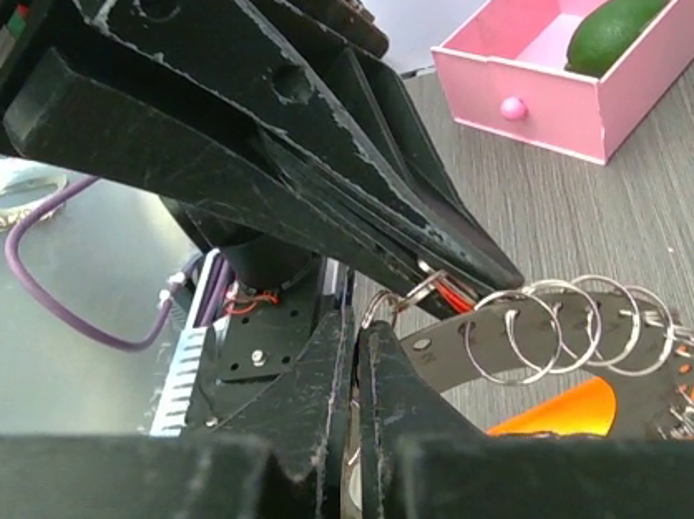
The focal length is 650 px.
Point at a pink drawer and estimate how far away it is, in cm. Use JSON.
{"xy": [507, 83], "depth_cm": 48.5}
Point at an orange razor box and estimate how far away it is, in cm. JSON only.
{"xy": [585, 410], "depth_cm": 33.6}
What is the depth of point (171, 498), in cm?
3.2
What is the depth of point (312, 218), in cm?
15.5
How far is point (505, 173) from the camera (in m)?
0.506
